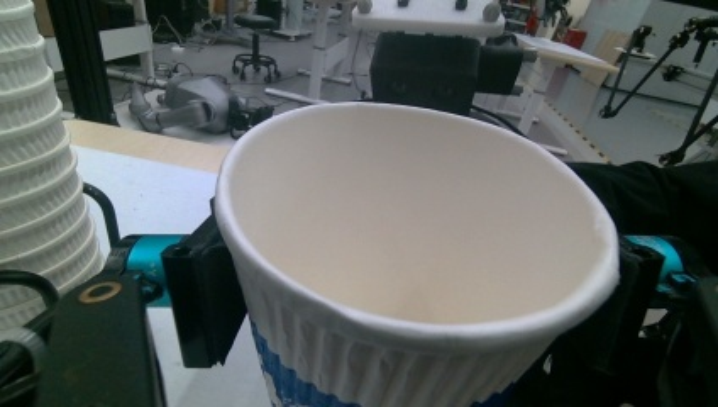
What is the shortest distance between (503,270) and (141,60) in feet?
9.564

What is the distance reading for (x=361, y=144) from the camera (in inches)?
4.25

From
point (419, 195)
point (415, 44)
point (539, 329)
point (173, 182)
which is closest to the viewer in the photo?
point (539, 329)

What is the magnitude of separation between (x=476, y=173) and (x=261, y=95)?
9.206 feet

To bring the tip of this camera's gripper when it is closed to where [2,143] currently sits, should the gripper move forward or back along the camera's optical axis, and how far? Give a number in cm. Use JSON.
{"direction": "forward", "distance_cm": 3.6}

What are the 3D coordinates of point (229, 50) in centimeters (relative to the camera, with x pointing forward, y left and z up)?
(351.2, 124.6, 147.1)

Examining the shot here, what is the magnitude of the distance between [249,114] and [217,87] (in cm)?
22.4

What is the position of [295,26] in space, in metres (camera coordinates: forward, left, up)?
(4.379, 0.763, 2.116)

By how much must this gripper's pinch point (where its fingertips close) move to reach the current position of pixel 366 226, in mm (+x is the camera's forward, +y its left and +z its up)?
(4, 7, 0)

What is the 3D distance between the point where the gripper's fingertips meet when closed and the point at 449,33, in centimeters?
7.2

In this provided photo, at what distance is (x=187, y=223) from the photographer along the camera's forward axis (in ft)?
1.353

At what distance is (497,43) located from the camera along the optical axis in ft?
0.466

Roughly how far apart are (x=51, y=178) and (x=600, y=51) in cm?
435.5

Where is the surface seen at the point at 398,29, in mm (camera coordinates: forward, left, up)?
(132, -14, 63)

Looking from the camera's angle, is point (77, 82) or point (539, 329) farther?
point (77, 82)

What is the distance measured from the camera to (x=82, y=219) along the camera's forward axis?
0.199 metres

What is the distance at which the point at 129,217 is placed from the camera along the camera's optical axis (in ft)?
1.323

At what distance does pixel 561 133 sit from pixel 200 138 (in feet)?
8.904

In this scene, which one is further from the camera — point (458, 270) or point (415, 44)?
point (415, 44)

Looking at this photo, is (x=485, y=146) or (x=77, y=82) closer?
(x=485, y=146)

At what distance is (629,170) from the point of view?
339 mm

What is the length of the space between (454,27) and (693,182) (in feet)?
1.089

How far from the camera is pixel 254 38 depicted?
9.785 ft

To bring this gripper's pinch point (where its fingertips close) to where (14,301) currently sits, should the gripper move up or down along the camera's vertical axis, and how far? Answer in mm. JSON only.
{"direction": "down", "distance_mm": 40}

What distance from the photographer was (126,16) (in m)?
2.328

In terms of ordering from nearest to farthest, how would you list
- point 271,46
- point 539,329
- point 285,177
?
1. point 539,329
2. point 285,177
3. point 271,46

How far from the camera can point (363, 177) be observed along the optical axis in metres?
0.111
